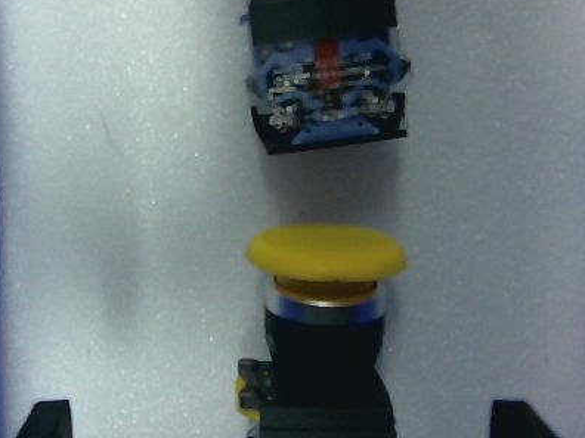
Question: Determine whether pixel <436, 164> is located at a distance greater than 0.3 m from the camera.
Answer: no

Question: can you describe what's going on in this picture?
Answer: a black push-button style part with a wide yellow top sits on a pale grey surface, and above it is a blue and black component with a red strip and metal bits. the dark tips of a gripper poke in at the bottom left and bottom right corners. nothing is being held between them.

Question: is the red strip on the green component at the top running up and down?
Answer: the component at the top is blue and black rather than green, but yes, its red strip runs up and down.

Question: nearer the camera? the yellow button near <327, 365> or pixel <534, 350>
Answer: yellow button near <327, 365>

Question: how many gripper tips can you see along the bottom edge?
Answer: there are two, one on each side.

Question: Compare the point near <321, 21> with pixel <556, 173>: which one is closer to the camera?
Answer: point near <321, 21>

